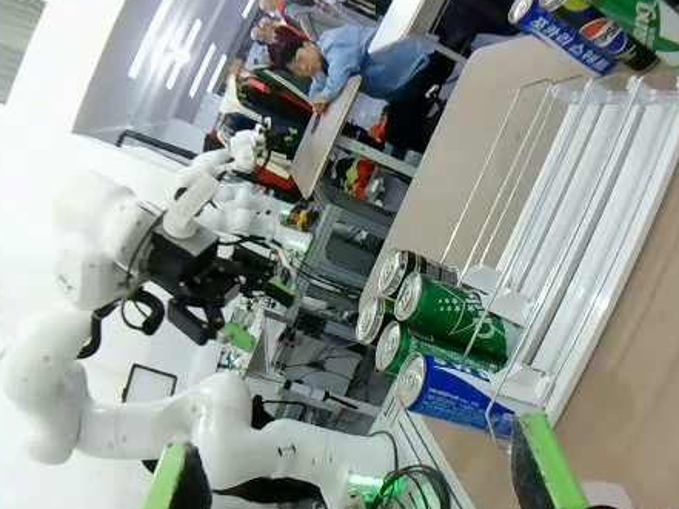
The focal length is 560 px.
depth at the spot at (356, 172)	4928 mm
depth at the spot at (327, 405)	3286 mm
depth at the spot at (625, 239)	463 mm
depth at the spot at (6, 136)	3874 mm
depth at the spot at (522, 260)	613 mm
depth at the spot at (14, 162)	3905 mm
